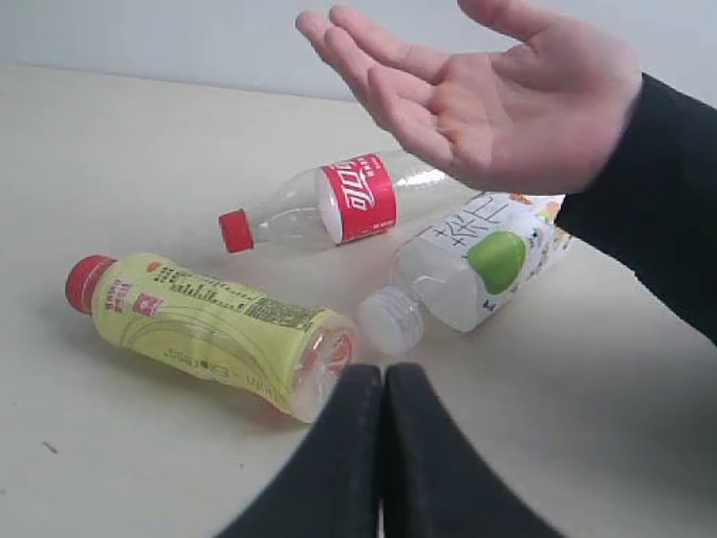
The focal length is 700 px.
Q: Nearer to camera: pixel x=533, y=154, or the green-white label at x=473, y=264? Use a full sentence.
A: Comparing how far pixel x=533, y=154 and the green-white label at x=473, y=264 are from the camera, the nearer is pixel x=533, y=154.
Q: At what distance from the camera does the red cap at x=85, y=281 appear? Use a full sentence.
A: From the lens, the red cap at x=85, y=281 is about 46.8 cm away.
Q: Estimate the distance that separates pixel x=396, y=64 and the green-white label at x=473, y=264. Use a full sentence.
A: Pixel x=396, y=64 and the green-white label at x=473, y=264 sit about 14.8 cm from each other.
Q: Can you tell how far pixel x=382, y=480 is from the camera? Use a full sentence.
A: Relative to the camera, pixel x=382, y=480 sits at a depth of 10.5 cm.
